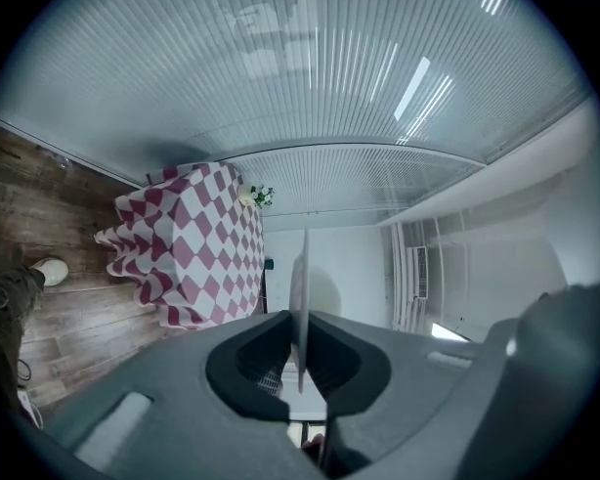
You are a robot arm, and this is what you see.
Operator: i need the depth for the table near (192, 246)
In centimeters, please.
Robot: 39.4 cm.
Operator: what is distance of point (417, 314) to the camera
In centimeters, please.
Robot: 230.5 cm.
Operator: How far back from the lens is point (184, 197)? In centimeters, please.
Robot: 36.7 cm.
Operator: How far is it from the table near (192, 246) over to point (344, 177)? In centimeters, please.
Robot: 96.2 cm.
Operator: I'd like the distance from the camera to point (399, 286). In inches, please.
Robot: 101.2 in.
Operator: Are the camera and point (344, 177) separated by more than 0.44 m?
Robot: Yes.
